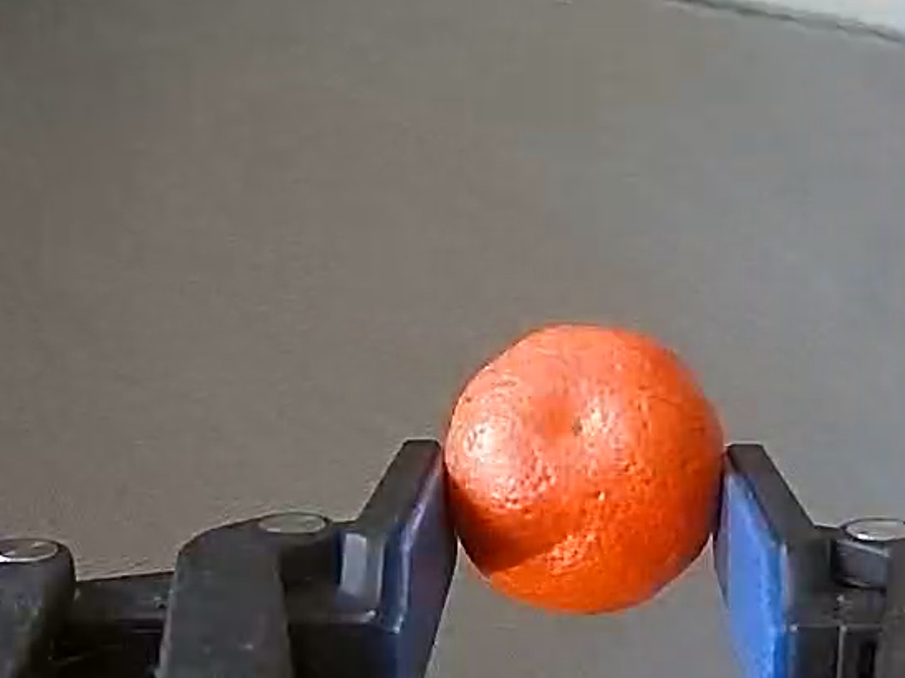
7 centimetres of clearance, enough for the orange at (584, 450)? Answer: yes
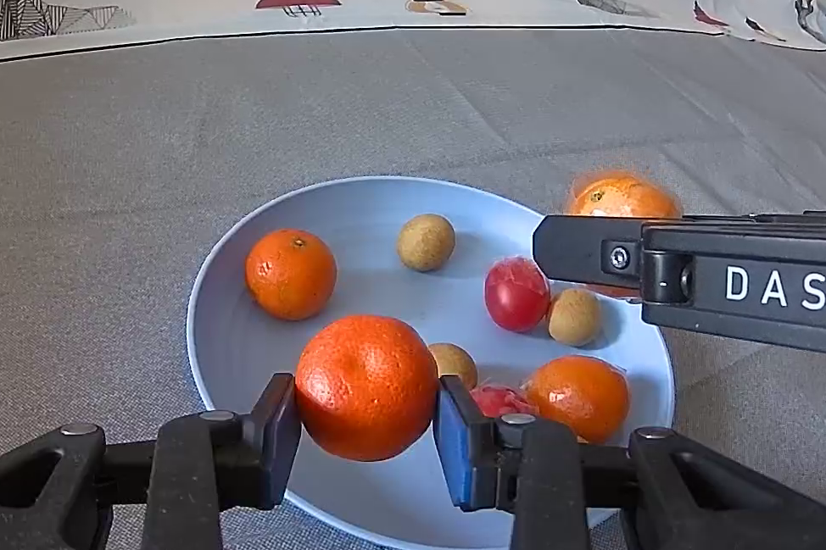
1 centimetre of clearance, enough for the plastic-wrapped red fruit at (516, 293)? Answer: no
